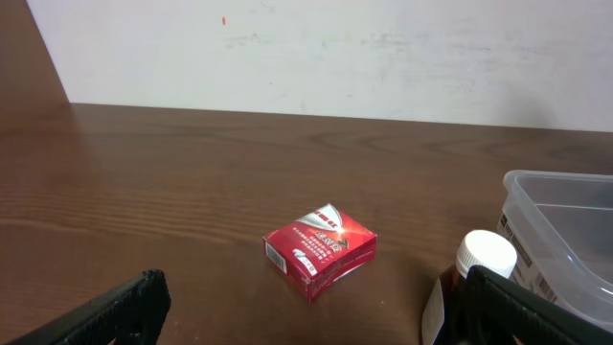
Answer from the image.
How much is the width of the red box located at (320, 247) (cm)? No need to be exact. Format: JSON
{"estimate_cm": 9}

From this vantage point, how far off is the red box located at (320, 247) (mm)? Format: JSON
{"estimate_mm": 280}

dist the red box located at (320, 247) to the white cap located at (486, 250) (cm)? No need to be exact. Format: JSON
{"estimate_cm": 14}

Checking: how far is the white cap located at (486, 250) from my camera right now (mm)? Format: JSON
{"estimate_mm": 184}

